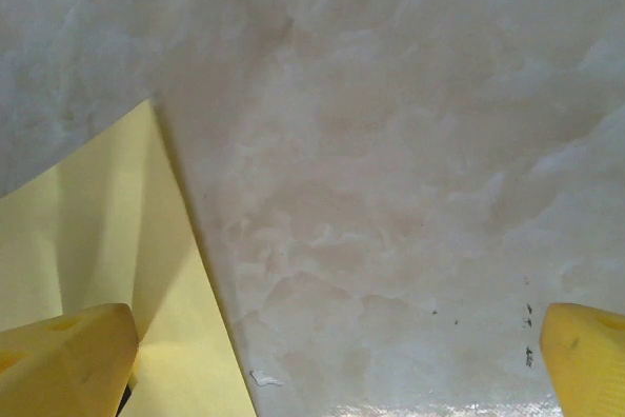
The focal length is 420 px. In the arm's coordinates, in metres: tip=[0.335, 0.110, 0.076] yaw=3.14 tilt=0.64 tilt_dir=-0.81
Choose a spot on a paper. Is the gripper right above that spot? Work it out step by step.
Paper: at (97, 232)
Going straight down, the gripper lands at: (421, 262)
Offset right in the image ~ -0.184 m
Offset up in the image ~ 0.000 m
Image right, in the arm's axes = (cos(yaw), sin(yaw)) = (cos(3.14), sin(3.14)) = (-1.000, 0.002)
Image up, in the arm's axes = (-sin(yaw), cos(yaw)) = (-0.002, -1.000)
Move = offset right * image right + offset up * image up = -0.184 * (-1.000, 0.002) + 0.000 * (-0.002, -1.000) = (0.184, 0.000) m
Goal = tip + move = (0.335, 0.110) + (0.184, 0.000) = (0.519, 0.110) m
Distance to move = sqrt(0.184**2 + 0.000**2) = 0.184 m
Lined up (within 0.02 m)? 0.184 >= 0.02, so no
